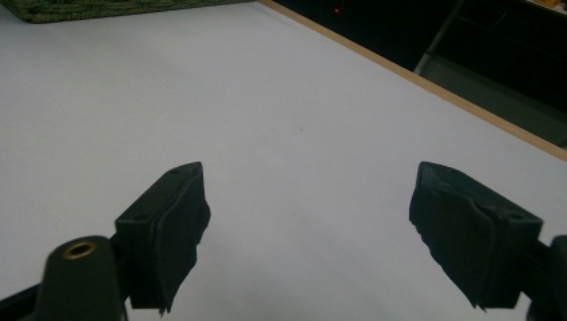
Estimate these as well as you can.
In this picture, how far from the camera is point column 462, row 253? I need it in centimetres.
Depth: 7.4 centimetres.

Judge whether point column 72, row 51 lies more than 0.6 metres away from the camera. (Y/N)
N

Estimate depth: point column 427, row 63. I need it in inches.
Maybe 59.3 inches.

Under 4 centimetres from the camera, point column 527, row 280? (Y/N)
N

